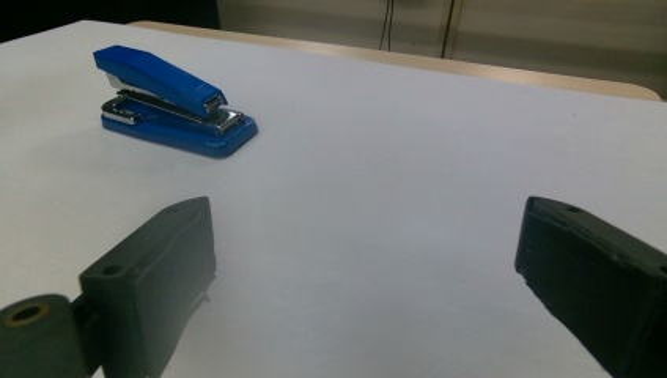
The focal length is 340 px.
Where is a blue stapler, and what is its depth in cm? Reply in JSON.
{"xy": [165, 111], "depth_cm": 26.4}
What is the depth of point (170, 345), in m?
0.072
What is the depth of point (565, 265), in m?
0.074
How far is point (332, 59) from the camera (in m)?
0.399
